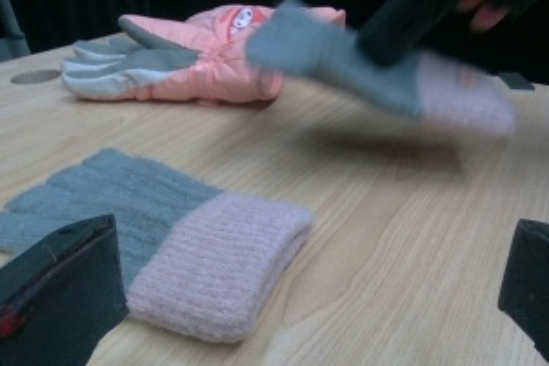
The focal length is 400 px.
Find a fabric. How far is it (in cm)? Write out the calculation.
Pixel: (433, 88)
Opposite edges: (261, 29), (513, 113)
Apparent span = √((513 − 261)² + (113 − 29)²) = 266 px
Real span ≈ 15.6 cm
Depth = focal length × real span / apparent span = 400 × 15.6 / 266 = 23.5 cm
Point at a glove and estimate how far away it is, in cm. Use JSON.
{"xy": [188, 64], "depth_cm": 32.8}
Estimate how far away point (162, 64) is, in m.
0.33
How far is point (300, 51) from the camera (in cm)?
22.2
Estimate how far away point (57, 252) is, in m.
0.07
